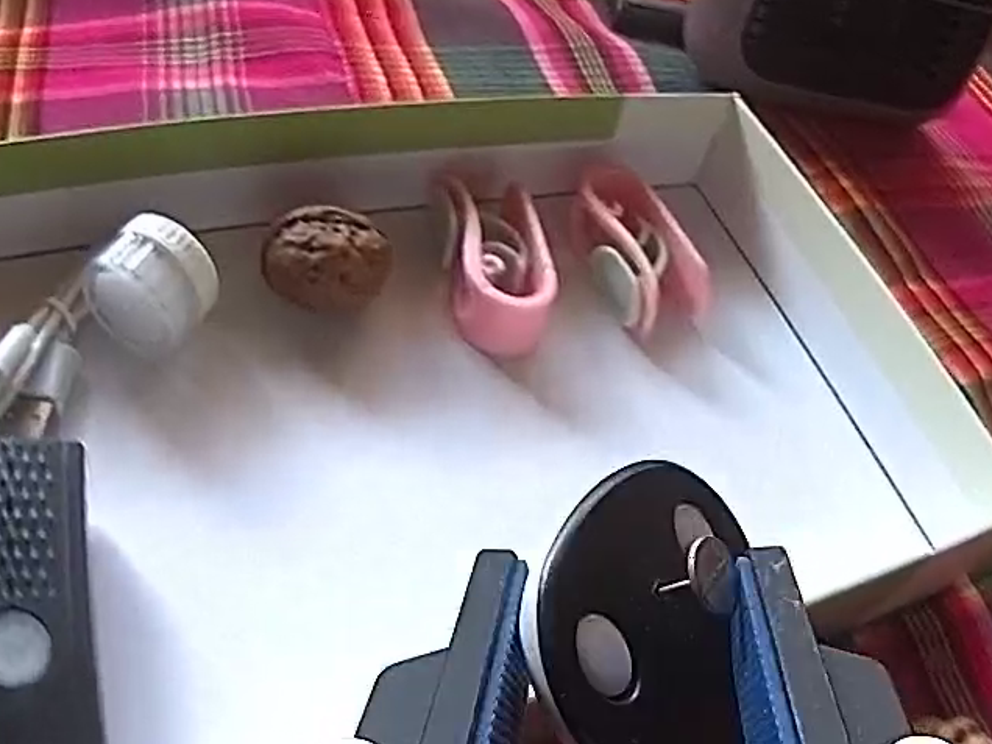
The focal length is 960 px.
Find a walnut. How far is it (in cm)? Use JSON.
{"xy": [329, 264], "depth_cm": 20.4}
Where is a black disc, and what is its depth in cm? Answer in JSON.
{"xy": [641, 701], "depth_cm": 11.0}
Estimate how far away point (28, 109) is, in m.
0.234
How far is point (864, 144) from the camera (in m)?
0.351
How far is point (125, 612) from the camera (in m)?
0.158
